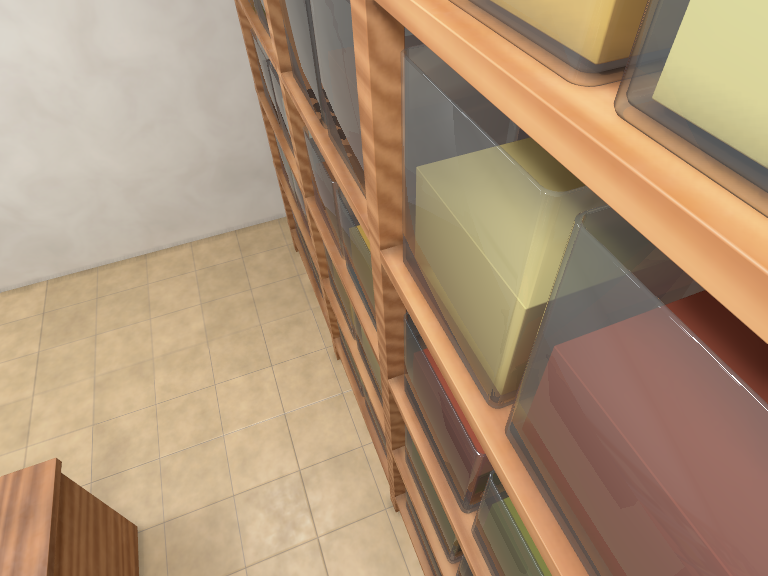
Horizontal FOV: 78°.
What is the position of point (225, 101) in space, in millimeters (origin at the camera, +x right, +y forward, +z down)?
(-1008, 3043, -1186)

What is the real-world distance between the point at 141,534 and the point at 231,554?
1.515 feet

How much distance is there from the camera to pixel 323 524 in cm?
228.2

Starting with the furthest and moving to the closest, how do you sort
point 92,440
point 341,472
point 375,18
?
1. point 92,440
2. point 341,472
3. point 375,18

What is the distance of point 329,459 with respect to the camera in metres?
2.493

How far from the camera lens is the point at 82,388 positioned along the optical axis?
283.7 centimetres

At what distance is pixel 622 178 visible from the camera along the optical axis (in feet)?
1.021

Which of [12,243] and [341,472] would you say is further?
[12,243]

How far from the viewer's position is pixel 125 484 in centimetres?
244.6

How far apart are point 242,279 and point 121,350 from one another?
0.878m

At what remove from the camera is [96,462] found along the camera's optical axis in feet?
8.299

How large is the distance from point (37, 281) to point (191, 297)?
1177 mm

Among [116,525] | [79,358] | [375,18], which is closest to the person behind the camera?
[375,18]

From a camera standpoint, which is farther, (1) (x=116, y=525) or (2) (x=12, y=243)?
(2) (x=12, y=243)

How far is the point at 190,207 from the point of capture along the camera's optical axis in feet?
11.382

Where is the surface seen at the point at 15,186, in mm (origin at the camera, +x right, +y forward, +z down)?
(-2263, 2938, -623)

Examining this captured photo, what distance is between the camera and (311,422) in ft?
8.649

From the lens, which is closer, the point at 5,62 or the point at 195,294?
the point at 5,62

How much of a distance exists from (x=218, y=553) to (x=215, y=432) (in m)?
0.615

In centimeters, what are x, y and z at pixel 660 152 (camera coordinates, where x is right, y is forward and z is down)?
(18.0, 31.2, -8.8)

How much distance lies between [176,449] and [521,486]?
2365 millimetres

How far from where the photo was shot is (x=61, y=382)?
2.870 m

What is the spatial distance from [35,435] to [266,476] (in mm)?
1350
